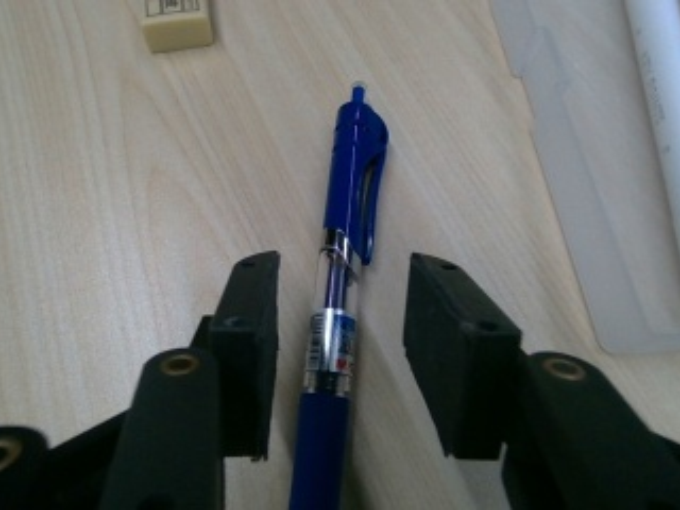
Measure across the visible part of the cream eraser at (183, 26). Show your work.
Actual span ≈ 2.2 cm
Edge pixels: (143, 26), (211, 26)
Apparent span = 211 − 143 = 68 px
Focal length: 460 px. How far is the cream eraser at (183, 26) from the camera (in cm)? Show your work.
Depth = focal length × actual span ÷ apparent span = 460 × 2.2 ÷ 68 = 14.9 cm
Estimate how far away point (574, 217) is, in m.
0.134
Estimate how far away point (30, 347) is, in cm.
12.4
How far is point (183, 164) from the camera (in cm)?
14.5
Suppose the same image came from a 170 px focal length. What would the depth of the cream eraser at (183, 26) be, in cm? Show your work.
Depth = focal length × actual span ÷ apparent span = 170 × 2.2 ÷ 68 = 5.5 cm
